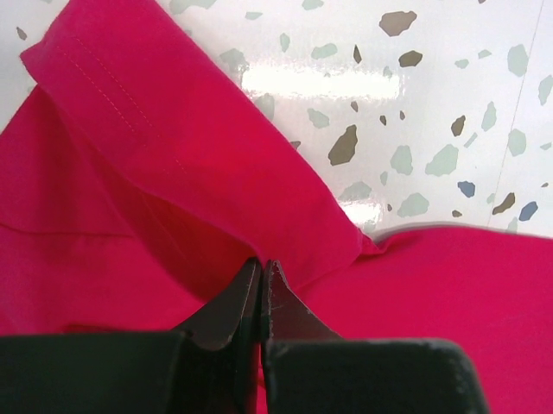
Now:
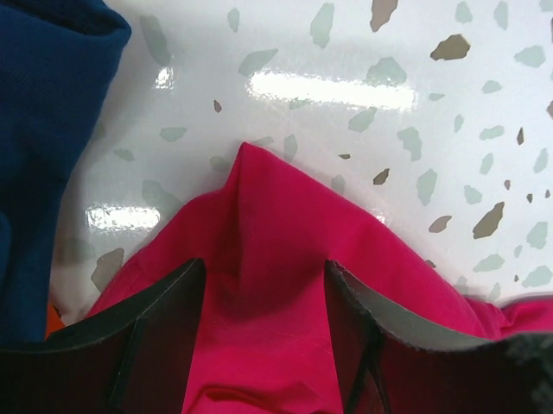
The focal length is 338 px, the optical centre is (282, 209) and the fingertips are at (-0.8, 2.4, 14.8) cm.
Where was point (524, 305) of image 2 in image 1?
[399, 235]
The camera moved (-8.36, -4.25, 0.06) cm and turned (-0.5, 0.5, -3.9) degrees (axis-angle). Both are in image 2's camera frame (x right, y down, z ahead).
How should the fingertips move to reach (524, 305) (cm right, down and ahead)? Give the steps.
Same point in image 1: (399, 235)
Lens distortion: small
Corrected for the turn = (399, 235) rotated by (0.5, -0.5, 3.9) degrees = (394, 240)
Shift in x = 394 - 524 = -130 px
Pixels from centre = 394 - 282 = 112 px
Depth = (focal length * move right - pixels from centre * move ahead) / shift = (338 * (-8.36) - 112 * 0.06) / (-130) = (-2825.68 - 6.72) / (-130) = -2832.4 / (-130) = 21.8 cm
Right of the camera: about 15.9 cm
Down from the camera: about 6.3 cm
Offset = (right, down, depth) - fingertips = (15.9, 6.3, 21.8) - (-0.8, 2.4, 14.8) = (16.7, 3.9, 7.0) cm
Would closing now pinch that exact spot? no
